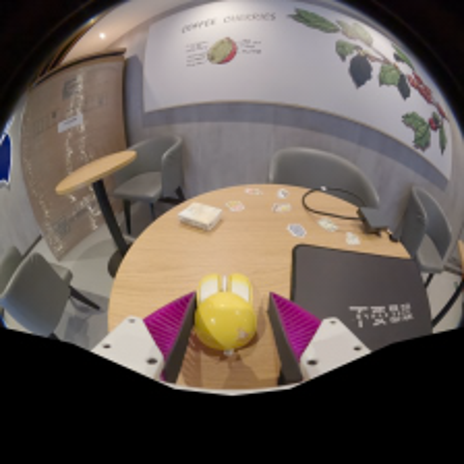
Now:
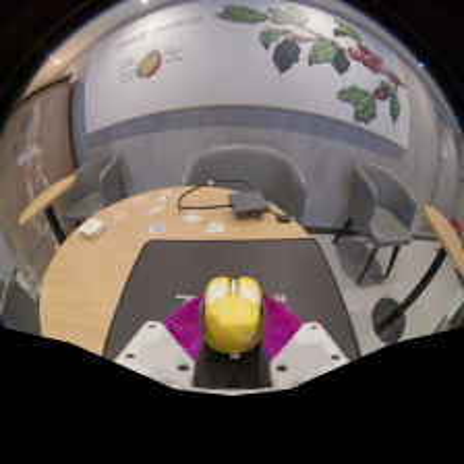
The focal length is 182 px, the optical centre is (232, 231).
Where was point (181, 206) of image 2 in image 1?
[311, 209]
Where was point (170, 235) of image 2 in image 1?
[315, 240]
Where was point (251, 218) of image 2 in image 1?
[374, 234]
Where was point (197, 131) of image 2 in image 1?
[272, 128]
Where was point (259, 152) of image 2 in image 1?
[336, 161]
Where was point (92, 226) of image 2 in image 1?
[205, 214]
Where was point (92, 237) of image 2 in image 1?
[207, 228]
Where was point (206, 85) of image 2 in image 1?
[285, 84]
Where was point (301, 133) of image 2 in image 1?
[370, 149]
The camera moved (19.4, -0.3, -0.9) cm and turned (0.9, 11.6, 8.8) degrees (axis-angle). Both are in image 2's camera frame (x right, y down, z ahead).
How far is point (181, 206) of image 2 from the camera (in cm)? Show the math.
Match in image 1: (311, 209)
Lens distortion: too large to triangulate
Estimated depth ≈ 40.1 cm
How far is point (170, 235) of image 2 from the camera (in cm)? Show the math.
Match in image 1: (315, 240)
Lens distortion: too large to triangulate
Estimated depth ≈ 31.7 cm
